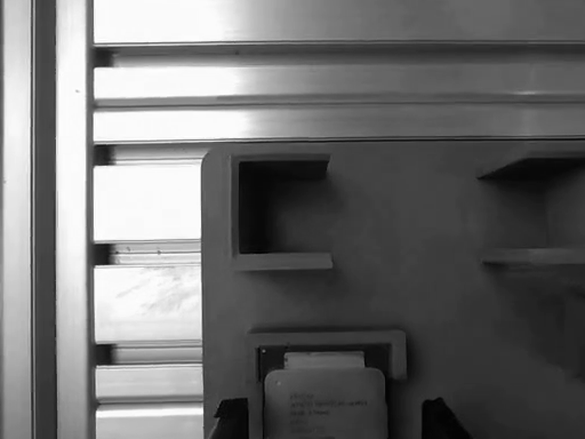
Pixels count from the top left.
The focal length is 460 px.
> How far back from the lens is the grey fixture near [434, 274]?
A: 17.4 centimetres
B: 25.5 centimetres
A
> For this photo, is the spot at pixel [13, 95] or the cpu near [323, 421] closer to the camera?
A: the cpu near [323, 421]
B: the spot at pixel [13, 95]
A
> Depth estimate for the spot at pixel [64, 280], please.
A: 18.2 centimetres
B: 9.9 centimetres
A
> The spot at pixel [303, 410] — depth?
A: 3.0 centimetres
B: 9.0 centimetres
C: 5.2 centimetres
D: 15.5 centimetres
D
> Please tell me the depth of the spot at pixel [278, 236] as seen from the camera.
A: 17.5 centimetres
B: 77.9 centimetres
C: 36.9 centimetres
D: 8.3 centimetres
A
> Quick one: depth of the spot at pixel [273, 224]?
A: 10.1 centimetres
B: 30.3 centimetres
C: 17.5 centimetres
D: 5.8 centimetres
C
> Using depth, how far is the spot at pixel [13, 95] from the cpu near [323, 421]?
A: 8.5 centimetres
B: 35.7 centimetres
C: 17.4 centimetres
C
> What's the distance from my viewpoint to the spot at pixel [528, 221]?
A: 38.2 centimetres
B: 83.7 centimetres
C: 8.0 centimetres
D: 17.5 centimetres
D
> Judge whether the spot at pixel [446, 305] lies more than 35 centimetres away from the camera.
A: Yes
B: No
B
